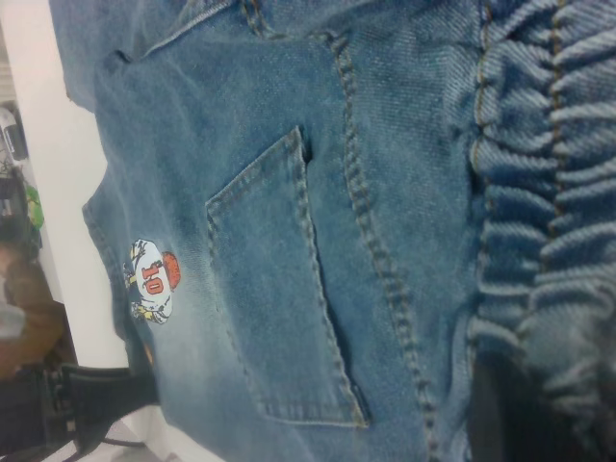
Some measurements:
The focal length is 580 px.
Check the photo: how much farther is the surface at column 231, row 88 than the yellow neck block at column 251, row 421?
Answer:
Not visible.
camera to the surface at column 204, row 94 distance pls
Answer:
0.241 meters.
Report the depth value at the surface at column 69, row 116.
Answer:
0.560 meters.
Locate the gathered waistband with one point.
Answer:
column 549, row 192
